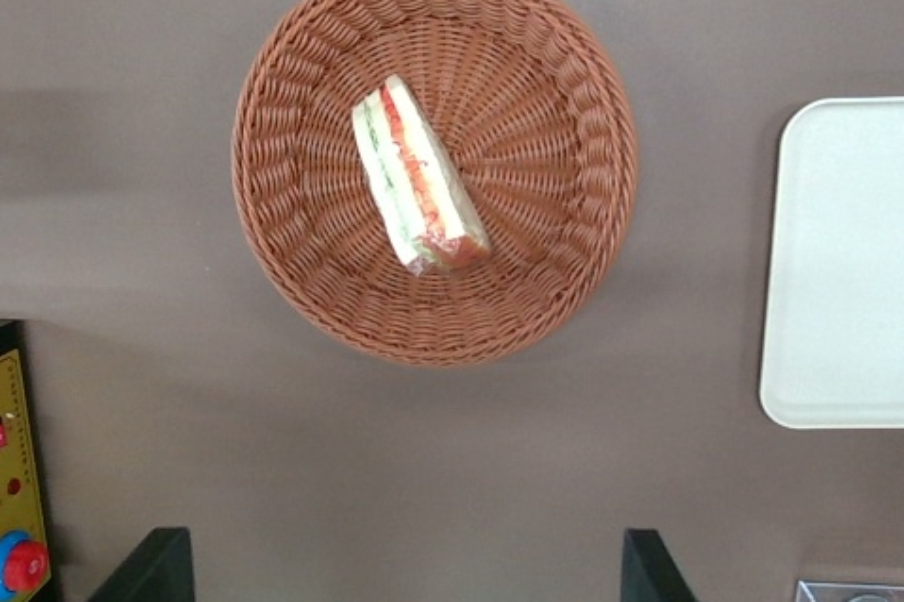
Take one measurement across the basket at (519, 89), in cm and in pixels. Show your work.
Physical size ≈ 29.0 cm
Opposite edges: (233, 160), (635, 160)
Size in pixels = 635 - 233 = 402 px
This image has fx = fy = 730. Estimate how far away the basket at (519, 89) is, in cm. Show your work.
Depth = focal length × physical size / size in pixels = 730 × 29.0 / 402 = 52.7 cm
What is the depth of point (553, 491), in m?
0.65
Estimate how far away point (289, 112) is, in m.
0.55
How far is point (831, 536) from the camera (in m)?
0.64
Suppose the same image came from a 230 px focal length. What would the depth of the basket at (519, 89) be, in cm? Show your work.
Depth = focal length × physical size / size in pixels = 230 × 29.0 / 402 = 16.6 cm
